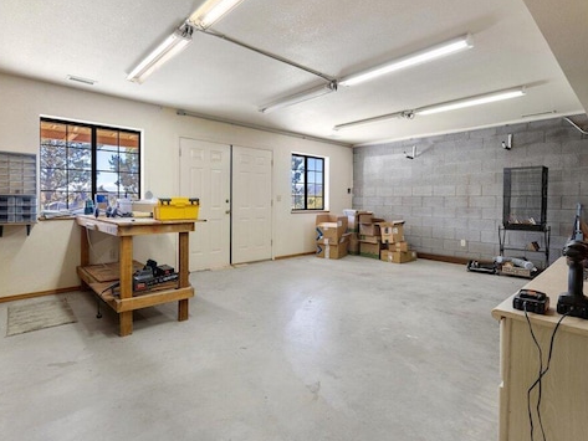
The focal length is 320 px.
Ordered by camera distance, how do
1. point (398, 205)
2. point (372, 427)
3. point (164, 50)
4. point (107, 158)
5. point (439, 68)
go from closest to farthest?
point (372, 427) < point (164, 50) < point (439, 68) < point (107, 158) < point (398, 205)

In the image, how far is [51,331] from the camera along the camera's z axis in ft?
8.64

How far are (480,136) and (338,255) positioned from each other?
3.38 metres

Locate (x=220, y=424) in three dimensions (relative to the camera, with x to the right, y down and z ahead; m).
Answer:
(-0.38, 1.04, 1.61)

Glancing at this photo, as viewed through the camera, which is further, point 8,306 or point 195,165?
point 195,165

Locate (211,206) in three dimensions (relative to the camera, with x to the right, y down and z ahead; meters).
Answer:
(-1.39, -0.23, 5.23)

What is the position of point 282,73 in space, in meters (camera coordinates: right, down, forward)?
(-0.14, -1.62, 3.50)

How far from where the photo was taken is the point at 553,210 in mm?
5477

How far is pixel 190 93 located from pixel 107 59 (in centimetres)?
115

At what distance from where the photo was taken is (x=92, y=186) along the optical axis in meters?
4.05

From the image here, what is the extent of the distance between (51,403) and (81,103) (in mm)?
3565

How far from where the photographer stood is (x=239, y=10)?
7.63 ft

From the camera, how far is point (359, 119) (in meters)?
5.51

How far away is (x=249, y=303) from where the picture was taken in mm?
3536

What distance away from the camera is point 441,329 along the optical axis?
295cm

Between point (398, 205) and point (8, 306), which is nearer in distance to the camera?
point (8, 306)

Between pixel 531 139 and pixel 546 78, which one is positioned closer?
pixel 546 78

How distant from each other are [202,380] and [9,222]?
2936mm

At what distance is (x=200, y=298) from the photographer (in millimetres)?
3677

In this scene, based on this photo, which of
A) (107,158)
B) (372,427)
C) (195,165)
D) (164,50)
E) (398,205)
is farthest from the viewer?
(398,205)

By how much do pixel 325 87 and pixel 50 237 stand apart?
3779mm

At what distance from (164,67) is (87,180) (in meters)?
1.91

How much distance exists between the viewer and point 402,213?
7036 mm
